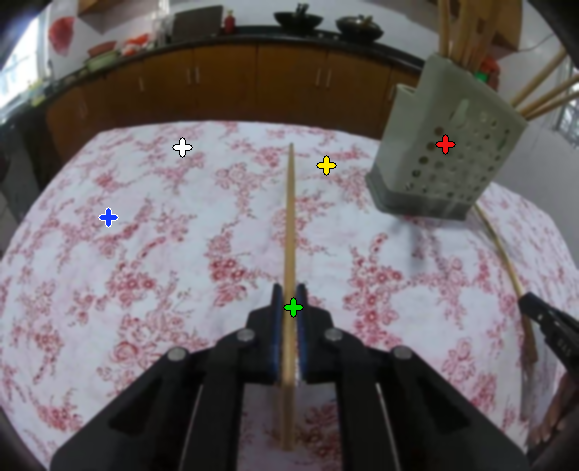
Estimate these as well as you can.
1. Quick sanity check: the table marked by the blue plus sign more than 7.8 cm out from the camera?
yes
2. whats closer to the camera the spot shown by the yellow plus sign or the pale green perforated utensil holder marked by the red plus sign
pale green perforated utensil holder marked by the red plus sign
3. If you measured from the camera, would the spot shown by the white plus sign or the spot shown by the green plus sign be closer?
spot shown by the green plus sign
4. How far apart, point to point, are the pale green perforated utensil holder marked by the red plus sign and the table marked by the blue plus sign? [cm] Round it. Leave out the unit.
29
